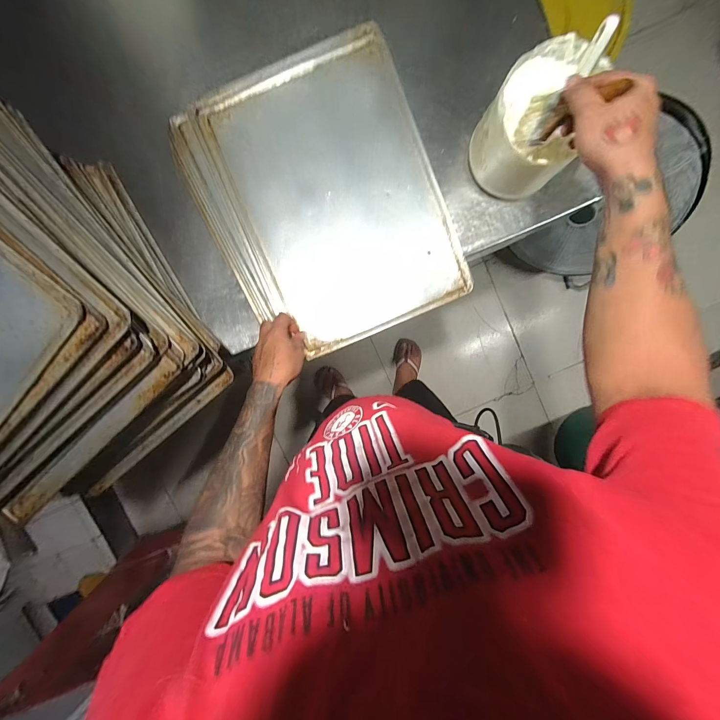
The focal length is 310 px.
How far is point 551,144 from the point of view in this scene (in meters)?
0.492

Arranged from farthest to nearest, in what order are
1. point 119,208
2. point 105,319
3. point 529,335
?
point 529,335 > point 119,208 > point 105,319

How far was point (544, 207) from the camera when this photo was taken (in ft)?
1.960

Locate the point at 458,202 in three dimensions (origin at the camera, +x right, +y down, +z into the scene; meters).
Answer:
(0.188, -0.303, 0.605)

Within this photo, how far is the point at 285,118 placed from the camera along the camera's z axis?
1.756 ft

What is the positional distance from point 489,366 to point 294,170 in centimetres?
117.5

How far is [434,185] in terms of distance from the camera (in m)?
0.544

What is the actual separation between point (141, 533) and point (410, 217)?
1770 mm

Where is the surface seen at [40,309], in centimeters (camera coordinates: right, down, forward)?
(-35.1, -5.6, 34.6)

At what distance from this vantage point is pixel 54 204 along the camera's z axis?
0.421m

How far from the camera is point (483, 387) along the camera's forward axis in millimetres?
1425

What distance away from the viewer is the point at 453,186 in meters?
0.602

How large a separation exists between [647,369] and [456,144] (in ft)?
1.674

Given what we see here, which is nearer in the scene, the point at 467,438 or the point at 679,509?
the point at 679,509

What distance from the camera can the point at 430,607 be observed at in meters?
0.198

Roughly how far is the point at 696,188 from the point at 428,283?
0.923 m

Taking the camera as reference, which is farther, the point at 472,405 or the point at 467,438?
the point at 472,405

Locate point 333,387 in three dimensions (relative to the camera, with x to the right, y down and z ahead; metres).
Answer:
(-0.119, 0.123, 1.404)

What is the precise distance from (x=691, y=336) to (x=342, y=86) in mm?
601

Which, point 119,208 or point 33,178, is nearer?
point 33,178

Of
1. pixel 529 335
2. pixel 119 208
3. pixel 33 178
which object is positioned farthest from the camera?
pixel 529 335

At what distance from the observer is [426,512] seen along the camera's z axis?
0.264 metres

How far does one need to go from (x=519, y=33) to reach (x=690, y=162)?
0.673m
